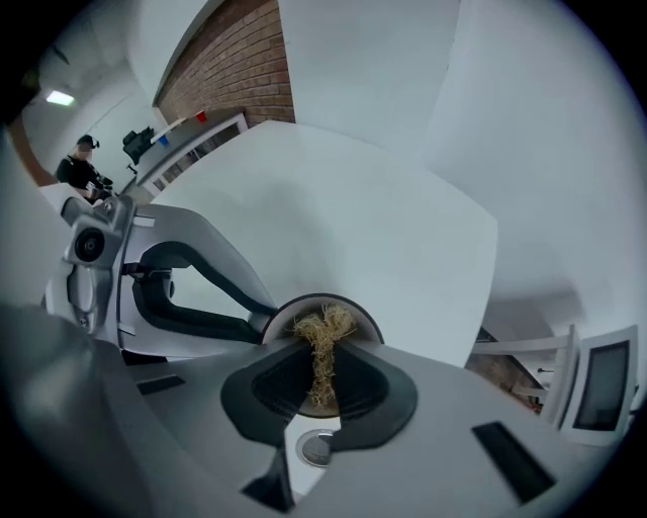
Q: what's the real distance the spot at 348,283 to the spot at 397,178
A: 24.7 centimetres
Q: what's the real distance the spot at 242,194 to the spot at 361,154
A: 28.1 centimetres
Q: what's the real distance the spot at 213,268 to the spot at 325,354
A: 9.2 centimetres
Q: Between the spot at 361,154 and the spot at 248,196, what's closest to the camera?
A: The spot at 248,196
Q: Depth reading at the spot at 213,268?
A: 8.5 centimetres
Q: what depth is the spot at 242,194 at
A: 27.0 centimetres
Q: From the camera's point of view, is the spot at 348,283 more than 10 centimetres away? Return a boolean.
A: True
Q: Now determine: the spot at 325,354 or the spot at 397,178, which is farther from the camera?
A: The spot at 397,178
